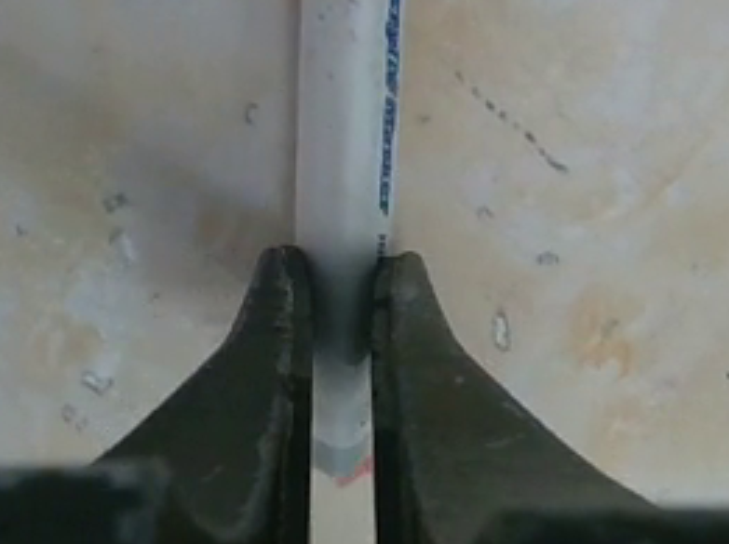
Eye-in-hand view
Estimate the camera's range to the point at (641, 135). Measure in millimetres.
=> 149 mm
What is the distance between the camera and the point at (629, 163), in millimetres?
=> 151 mm
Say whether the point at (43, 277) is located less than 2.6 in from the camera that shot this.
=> no
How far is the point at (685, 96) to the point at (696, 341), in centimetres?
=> 3.9 cm
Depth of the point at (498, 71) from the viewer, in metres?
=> 0.143 m
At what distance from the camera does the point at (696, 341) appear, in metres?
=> 0.165 m
